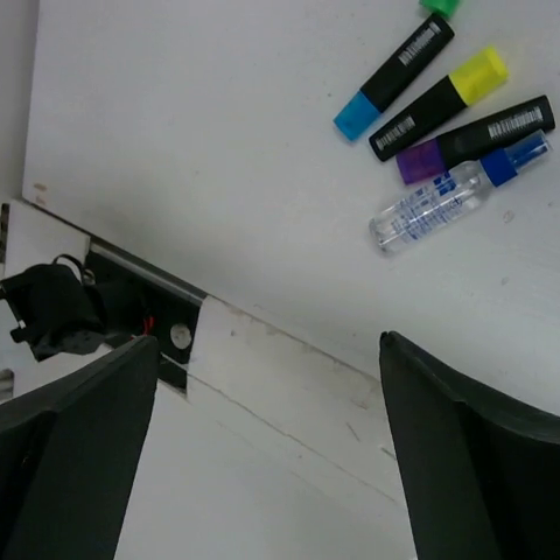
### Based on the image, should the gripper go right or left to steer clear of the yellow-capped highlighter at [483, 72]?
left

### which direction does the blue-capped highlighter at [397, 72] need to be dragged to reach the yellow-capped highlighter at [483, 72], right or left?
right

